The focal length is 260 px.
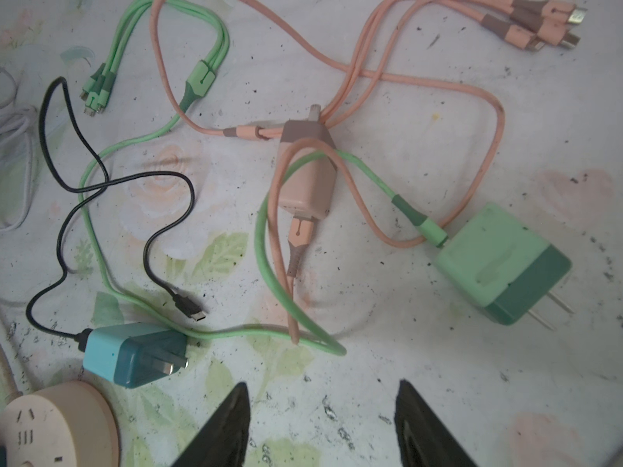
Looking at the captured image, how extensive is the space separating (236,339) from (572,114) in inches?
9.60

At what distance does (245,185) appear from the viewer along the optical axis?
20.3cm

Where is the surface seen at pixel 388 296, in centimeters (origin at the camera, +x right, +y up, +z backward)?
(4.8, -3.7, -15.8)

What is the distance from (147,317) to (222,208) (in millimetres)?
103

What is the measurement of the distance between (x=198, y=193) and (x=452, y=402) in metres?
0.220

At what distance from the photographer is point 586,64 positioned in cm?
14.6

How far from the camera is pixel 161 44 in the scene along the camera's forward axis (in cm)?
25.7

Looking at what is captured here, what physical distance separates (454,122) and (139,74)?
0.277 m

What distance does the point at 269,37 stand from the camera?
21.9 centimetres

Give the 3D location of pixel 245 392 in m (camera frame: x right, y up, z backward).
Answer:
(-0.021, -0.048, -0.084)

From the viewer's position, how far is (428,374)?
0.474 ft

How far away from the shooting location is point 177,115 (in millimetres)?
234

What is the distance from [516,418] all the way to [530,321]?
4.8 centimetres

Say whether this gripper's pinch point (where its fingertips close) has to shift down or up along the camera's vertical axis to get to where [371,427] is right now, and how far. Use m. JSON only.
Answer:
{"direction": "down", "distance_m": 0.053}

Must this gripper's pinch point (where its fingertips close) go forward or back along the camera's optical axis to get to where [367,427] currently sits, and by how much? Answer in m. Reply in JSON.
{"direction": "forward", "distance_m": 0.058}

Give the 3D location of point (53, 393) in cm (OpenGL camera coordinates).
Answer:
(-19.4, -11.3, -20.0)

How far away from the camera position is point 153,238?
8.63 inches

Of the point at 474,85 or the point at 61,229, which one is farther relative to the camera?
the point at 61,229

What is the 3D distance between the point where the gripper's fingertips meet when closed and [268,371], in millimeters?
94

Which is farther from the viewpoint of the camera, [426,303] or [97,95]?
[97,95]

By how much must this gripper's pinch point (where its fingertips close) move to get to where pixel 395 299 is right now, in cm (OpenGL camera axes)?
(4.8, 1.7, -6.5)

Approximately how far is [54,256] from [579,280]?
403mm

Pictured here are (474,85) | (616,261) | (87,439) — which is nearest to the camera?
(616,261)

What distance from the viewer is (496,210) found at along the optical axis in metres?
0.126

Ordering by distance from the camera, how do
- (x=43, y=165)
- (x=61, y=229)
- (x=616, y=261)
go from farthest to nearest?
(x=43, y=165) → (x=61, y=229) → (x=616, y=261)

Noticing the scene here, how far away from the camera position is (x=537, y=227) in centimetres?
14.0

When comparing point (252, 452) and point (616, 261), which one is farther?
point (252, 452)
